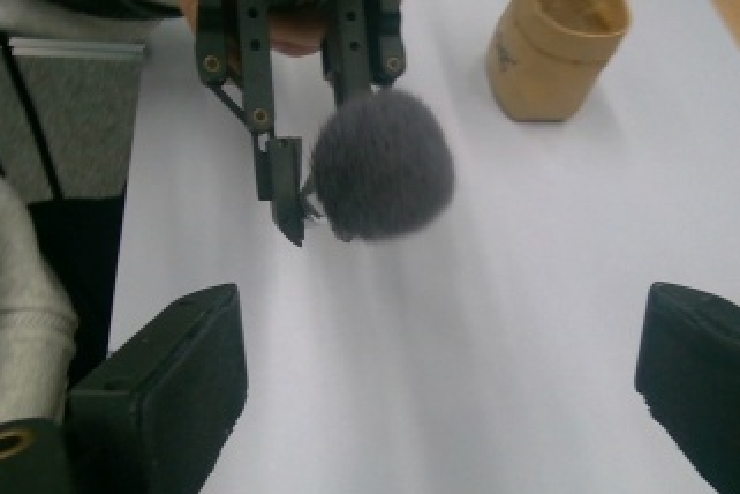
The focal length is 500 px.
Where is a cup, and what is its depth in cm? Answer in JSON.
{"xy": [556, 38], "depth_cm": 30.0}
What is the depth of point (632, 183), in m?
0.352
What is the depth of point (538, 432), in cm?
26.0
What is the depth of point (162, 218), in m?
0.279
